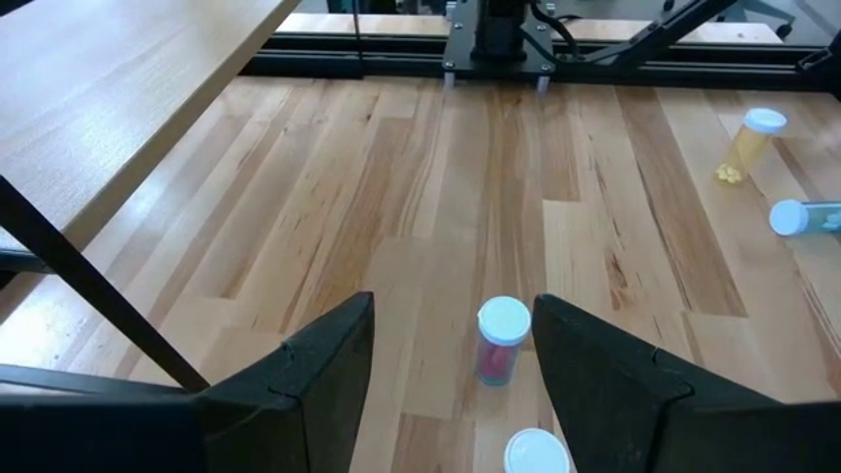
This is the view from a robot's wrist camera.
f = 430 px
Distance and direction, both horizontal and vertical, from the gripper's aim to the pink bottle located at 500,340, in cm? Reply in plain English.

To face the pink bottle located at 500,340 head-on, the hand should translate 2.8 centimeters to the right and 6.6 centimeters down.

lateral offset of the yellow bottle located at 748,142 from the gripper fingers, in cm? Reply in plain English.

To be in line with the yellow bottle located at 748,142, the fingertips should slide 25.1 centimeters to the right.

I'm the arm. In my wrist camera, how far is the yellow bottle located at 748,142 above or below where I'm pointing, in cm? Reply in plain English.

Viewed through the wrist-mounted camera, the yellow bottle located at 748,142 is displaced vertically from the gripper's boresight by 1.4 centimeters up.

